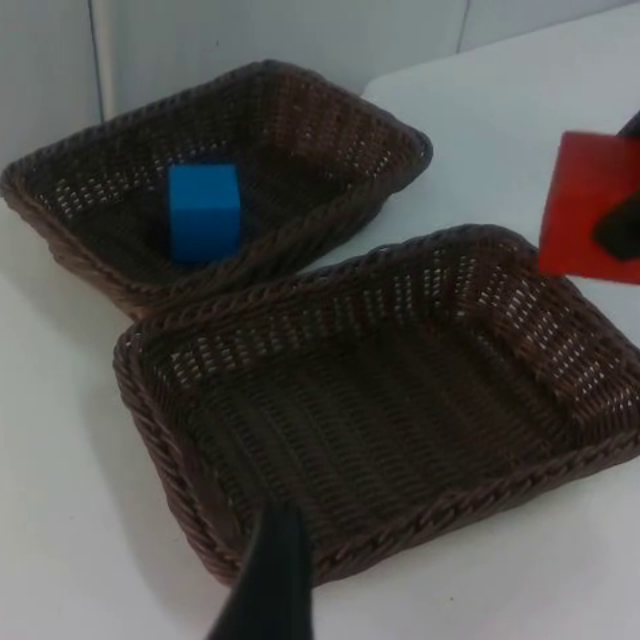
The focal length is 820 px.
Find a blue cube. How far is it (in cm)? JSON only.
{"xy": [202, 190], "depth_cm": 57.9}
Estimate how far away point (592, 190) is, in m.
0.362
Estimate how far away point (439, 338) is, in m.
0.565
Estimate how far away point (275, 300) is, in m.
0.520
